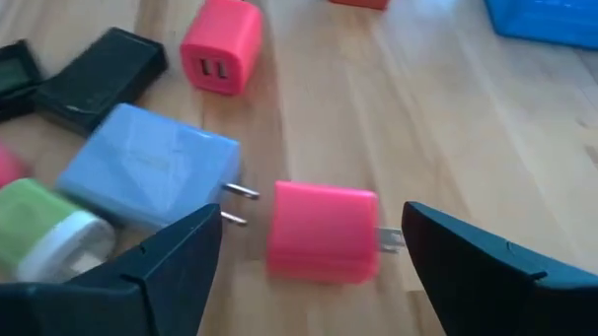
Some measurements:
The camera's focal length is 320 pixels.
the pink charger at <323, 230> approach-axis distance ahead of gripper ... 0.6 centimetres
